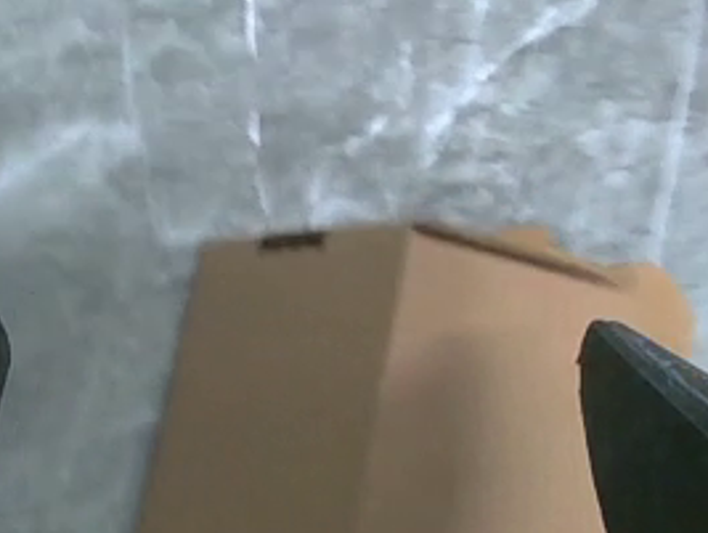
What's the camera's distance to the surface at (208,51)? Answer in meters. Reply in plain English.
Seen from the camera, the surface at (208,51) lies at a depth of 0.26 m.
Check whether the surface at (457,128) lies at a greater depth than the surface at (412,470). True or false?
true
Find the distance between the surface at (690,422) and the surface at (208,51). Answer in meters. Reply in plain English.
The surface at (690,422) and the surface at (208,51) are 0.19 m apart.
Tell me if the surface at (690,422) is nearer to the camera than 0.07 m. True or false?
false
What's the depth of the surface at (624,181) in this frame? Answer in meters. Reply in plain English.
From the lens, the surface at (624,181) is about 0.36 m away.
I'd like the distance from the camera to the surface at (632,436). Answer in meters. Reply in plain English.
In camera coordinates, the surface at (632,436) has a depth of 0.13 m.
